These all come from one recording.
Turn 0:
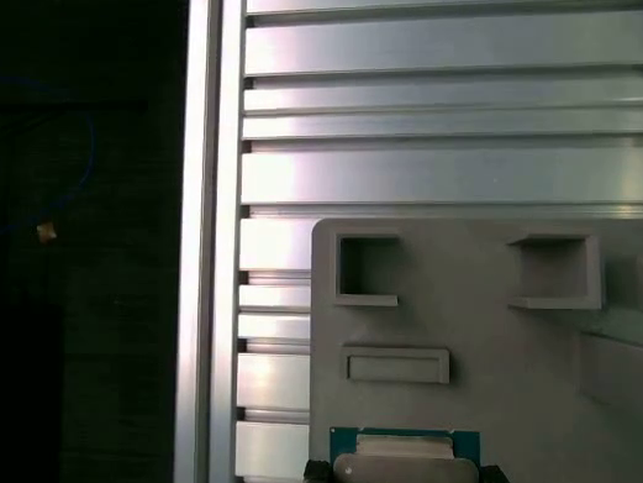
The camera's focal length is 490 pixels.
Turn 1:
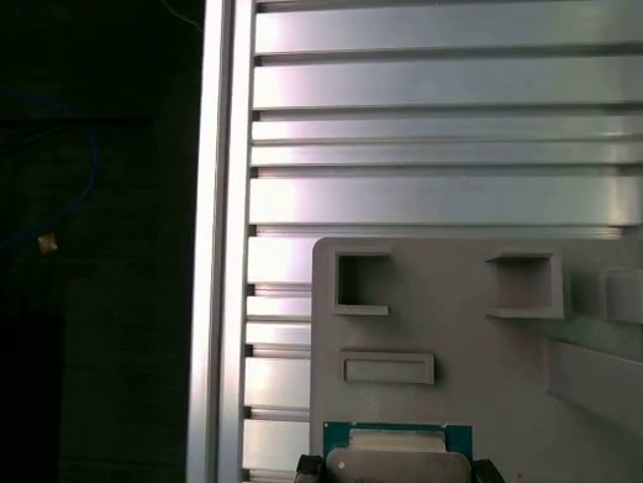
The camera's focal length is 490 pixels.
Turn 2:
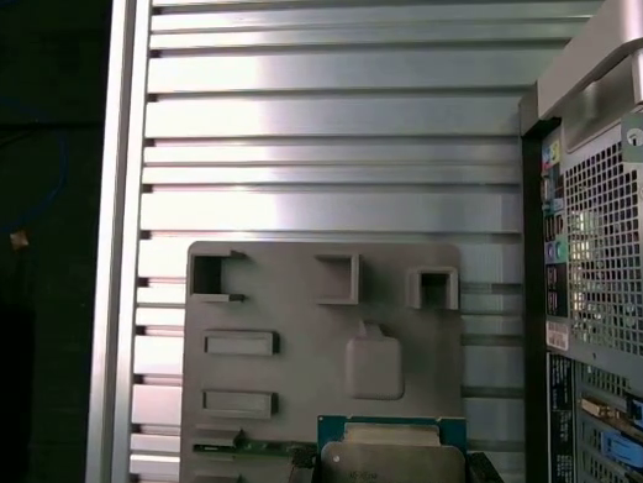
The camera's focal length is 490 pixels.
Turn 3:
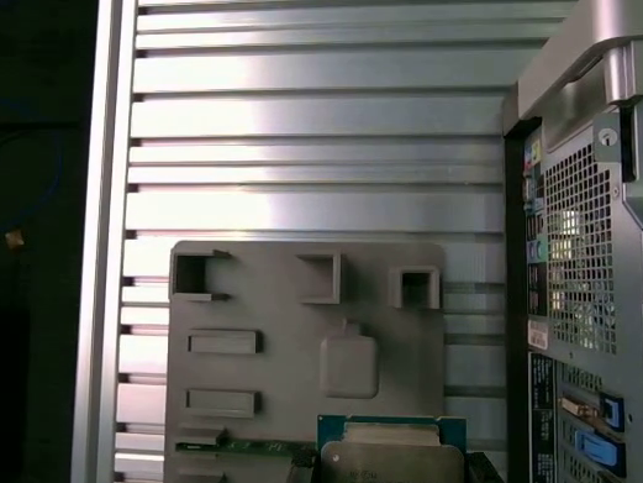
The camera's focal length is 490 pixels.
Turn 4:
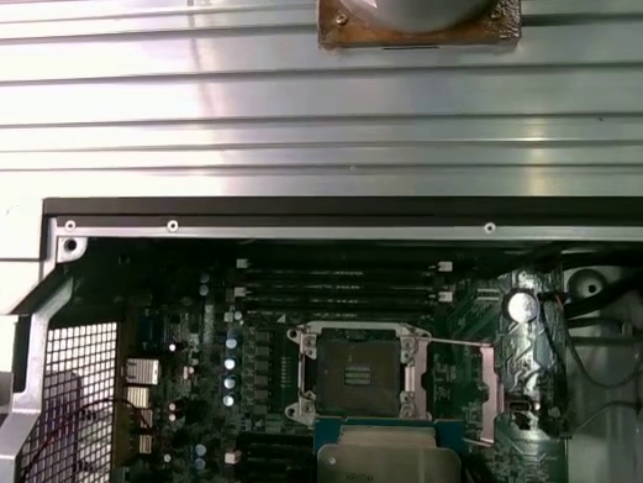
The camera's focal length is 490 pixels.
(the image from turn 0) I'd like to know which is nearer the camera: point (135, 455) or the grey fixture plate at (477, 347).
the grey fixture plate at (477, 347)
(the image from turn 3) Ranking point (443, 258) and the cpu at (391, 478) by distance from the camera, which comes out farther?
It would be point (443, 258).
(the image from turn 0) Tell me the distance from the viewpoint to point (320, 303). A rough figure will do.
Roughly 0.27 m from the viewpoint.
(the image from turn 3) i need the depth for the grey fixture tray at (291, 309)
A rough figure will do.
Around 0.38 m.
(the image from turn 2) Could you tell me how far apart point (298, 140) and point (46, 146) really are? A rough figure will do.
It's about 1.14 m.
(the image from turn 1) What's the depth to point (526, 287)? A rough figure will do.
Looks like 0.31 m.
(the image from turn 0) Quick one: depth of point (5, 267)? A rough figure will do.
Maybe 1.25 m.
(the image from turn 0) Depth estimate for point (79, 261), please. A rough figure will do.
Roughly 1.25 m.
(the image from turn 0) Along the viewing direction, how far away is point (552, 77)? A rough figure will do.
Approximately 0.28 m.
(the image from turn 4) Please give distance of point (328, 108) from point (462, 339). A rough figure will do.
Estimated: 0.20 m.
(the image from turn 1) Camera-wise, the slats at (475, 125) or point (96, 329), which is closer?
Looks like the slats at (475, 125).
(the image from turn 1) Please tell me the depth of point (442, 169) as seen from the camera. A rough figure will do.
0.32 m or so.
